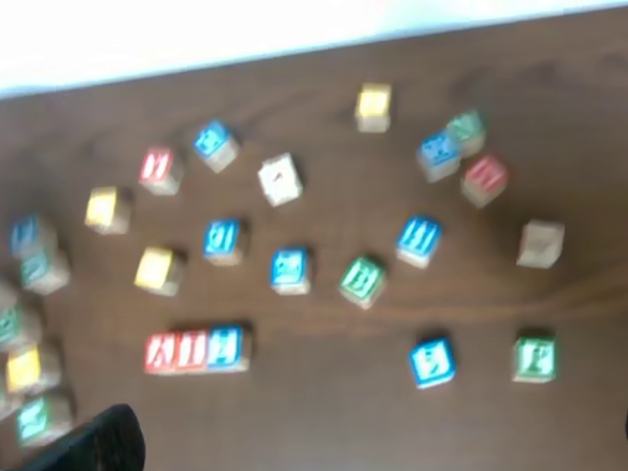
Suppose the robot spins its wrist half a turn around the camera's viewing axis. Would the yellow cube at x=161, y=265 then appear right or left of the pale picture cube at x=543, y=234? right
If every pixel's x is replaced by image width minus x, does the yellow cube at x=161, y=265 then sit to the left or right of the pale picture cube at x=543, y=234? right
